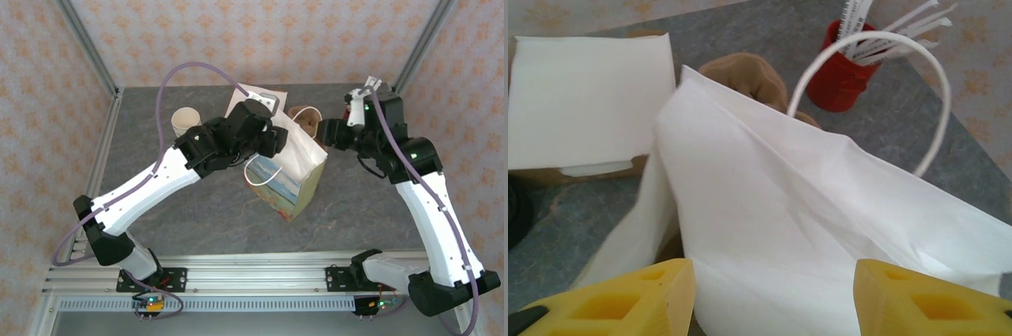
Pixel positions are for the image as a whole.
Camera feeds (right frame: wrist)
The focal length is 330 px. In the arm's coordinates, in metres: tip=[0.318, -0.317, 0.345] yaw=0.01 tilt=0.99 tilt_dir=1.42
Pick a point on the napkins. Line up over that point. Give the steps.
Napkins: at (587, 98)
Going straight down, the gripper lands at: (710, 322)
Gap right in the picture ≈ -0.181 m
Gap up in the picture ≈ 0.249 m
Picture right, in the arm's axes = (cos(yaw), sin(yaw)) = (cos(0.01), sin(0.01)) = (1.000, 0.010)
Picture up, in the arm's axes = (-sin(yaw), cos(yaw)) = (-0.010, 1.000)
Move = gap right * picture right + gap up * picture up = -0.181 * (1.000, 0.010) + 0.249 * (-0.010, 1.000) = (-0.183, 0.247) m
Target = tip + move = (0.318, -0.317) + (-0.183, 0.247) = (0.135, -0.070) m
Distance to move = sqrt((-0.183)^2 + 0.247^2) = 0.307 m
Lined up to begin with (within 0.02 m)? 0.307 >= 0.02, so no
